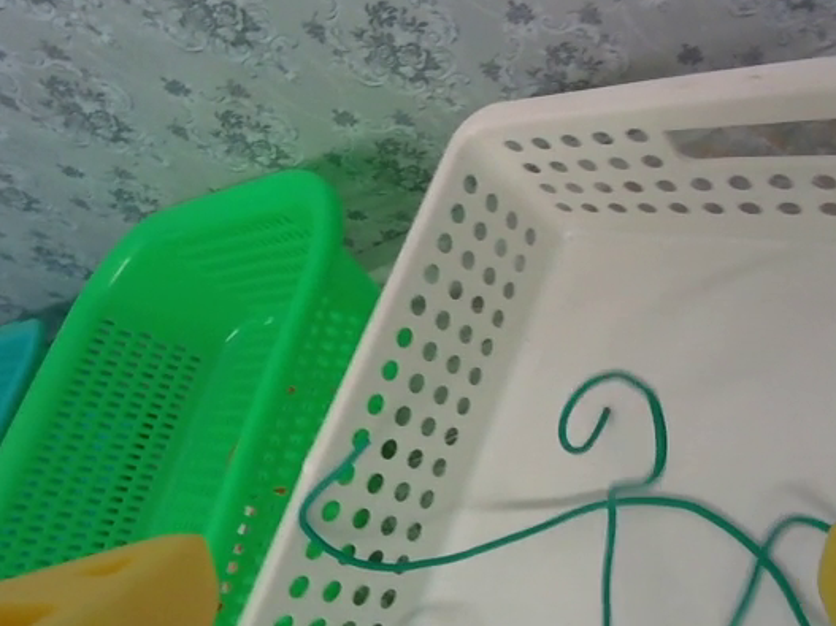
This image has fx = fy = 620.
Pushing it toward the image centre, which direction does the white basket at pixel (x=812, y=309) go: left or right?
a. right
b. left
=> b.
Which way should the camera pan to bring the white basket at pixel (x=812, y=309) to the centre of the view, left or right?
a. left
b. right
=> b.
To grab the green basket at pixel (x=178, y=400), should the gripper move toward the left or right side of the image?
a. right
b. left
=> b.
